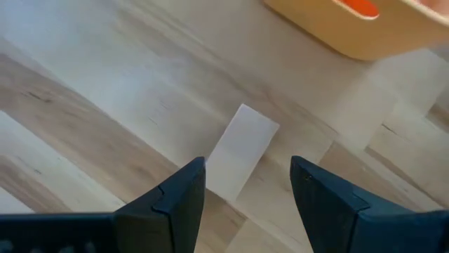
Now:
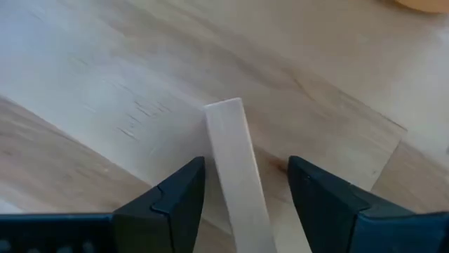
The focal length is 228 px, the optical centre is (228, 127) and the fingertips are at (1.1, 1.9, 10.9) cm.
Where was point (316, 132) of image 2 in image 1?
[279, 131]
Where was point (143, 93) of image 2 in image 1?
[164, 93]
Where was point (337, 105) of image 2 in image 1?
[294, 113]
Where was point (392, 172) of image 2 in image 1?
[327, 161]
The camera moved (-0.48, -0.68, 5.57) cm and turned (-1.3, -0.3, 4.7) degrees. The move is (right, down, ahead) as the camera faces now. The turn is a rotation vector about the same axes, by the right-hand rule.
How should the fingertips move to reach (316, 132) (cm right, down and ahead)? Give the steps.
Match in image 1: (279, 131)
Lens distortion: small
With the camera's turn undone = (279, 131) rotated by (1.3, 0.3, -4.7) degrees = (280, 122)
Shift in x = 280 - 316 = -36 px
Pixels from centre = 280 - 228 = 52 px
Depth = (focal length * move right - pixels from centre * move ahead) / shift = (228 * (-0.48) - 52 * 5.57) / (-36) = (-109.44 - 289.64) / (-36) = -399.08 / (-36) = 11.1 cm
Right of the camera = (x - centre x) * depth / focal length = (316 - 228) * 11.1 / 228 = 4.3 cm
Down from the camera = (y - centre y) * depth / focal length = (132 - 127) * 11.1 / 228 = 0.2 cm
From the fingertips = (right, down, depth) - fingertips = (4.3, 0.2, 11.1) - (1.1, 1.9, 10.9) = (3.2, -1.7, 0.2) cm
Is that point where the fingertips would close? maybe
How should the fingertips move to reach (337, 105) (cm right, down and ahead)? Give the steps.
Match in image 1: (294, 113)
Lens distortion: small
With the camera's turn undone = (294, 113) rotated by (1.3, 0.3, -4.7) degrees = (294, 102)
Shift in x = 294 - 337 = -43 px
Pixels from centre = 294 - 228 = 66 px
Depth = (focal length * move right - pixels from centre * move ahead) / shift = (228 * (-0.48) - 66 * 5.57) / (-43) = (-109.44 - 367.62) / (-43) = -477.06 / (-43) = 11.1 cm
Right of the camera = (x - centre x) * depth / focal length = (337 - 228) * 11.1 / 228 = 5.3 cm
Down from the camera = (y - centre y) * depth / focal length = (105 - 127) * 11.1 / 228 = -1.1 cm
From the fingertips = (right, down, depth) - fingertips = (5.3, -1.1, 11.1) - (1.1, 1.9, 10.9) = (4.2, -3.0, 0.2) cm
Is that point where the fingertips would close? no
